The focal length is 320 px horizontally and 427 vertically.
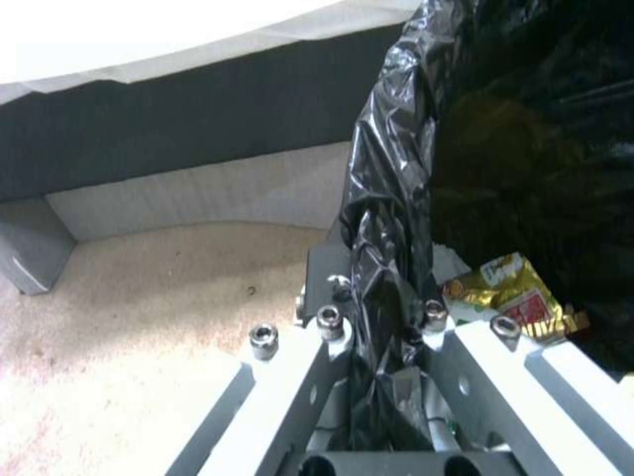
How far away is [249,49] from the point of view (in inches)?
15.36

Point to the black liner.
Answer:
[389,217]

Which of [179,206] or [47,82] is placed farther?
[179,206]

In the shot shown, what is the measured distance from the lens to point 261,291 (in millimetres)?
612

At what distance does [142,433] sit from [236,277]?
0.249m

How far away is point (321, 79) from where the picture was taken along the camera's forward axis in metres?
0.432

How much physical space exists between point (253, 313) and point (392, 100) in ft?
1.632

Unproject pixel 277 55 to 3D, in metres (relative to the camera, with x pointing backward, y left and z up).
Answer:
(-0.405, 0.047, 0.175)

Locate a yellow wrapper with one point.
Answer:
(512, 294)

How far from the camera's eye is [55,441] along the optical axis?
501mm

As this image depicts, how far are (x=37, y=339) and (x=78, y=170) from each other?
1.014 ft

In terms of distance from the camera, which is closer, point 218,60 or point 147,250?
point 218,60

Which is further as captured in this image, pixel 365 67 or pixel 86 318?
pixel 86 318

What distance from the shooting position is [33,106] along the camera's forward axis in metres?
0.416

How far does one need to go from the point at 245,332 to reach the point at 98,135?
31.7 cm

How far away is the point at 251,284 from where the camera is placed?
0.625 m

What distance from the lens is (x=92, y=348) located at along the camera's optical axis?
1.948 ft

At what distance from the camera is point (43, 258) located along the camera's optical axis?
2.213ft

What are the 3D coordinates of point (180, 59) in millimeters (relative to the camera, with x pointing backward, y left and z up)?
(-381, 159, 162)
